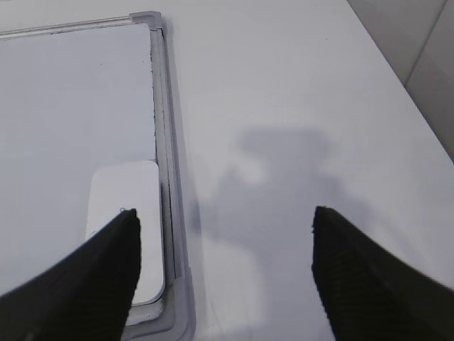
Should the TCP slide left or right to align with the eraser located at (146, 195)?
left

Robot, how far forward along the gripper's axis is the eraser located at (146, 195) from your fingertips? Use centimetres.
approx. 16.7 centimetres

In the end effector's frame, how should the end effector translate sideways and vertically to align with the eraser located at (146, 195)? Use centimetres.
left: 6.6 centimetres, then down: 8.4 centimetres

